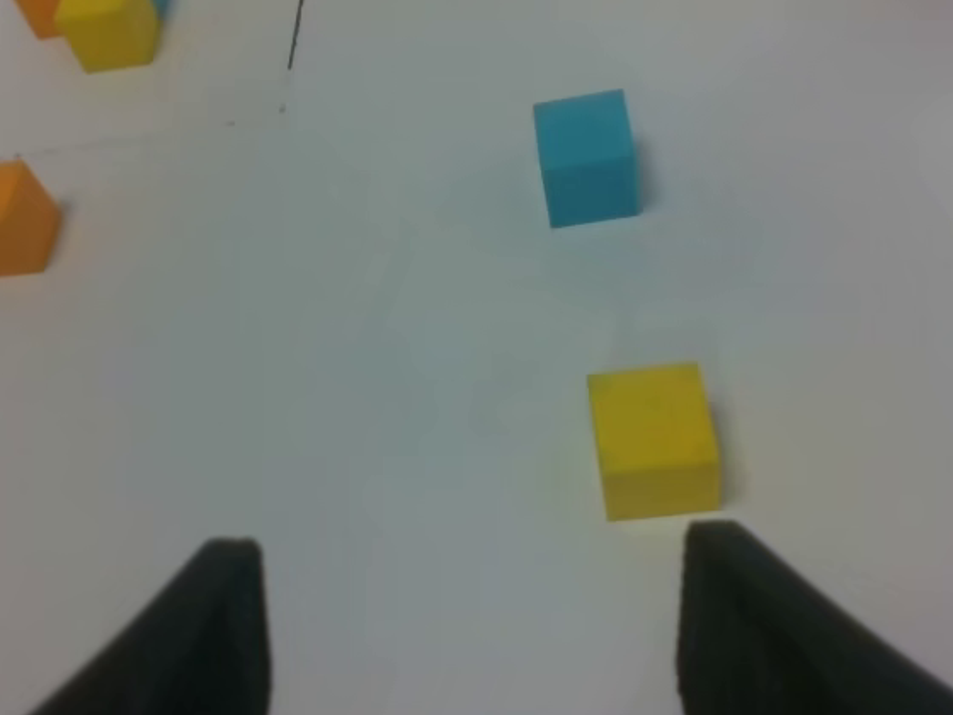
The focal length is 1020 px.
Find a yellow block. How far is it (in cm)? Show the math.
Pixel: (650, 412)
Edges: (647, 370), (665, 515)
Size in pixels = √((665 − 647)² + (515 − 370)²) = 146 px
Actual size ≈ 5.2 cm
Depth = focal length × actual size ÷ size in pixels = 1020 × 5.2 ÷ 146 = 36.3 cm
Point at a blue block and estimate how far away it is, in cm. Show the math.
Pixel: (582, 133)
Edges: (577, 98), (598, 221)
Size in pixels = √((598 − 577)² + (221 − 98)²) = 125 px
Actual size ≈ 5.4 cm
Depth = focal length × actual size ÷ size in pixels = 1020 × 5.4 ÷ 125 = 44.1 cm
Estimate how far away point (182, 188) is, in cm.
52.5
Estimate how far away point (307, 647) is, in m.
0.364
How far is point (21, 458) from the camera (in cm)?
44.2
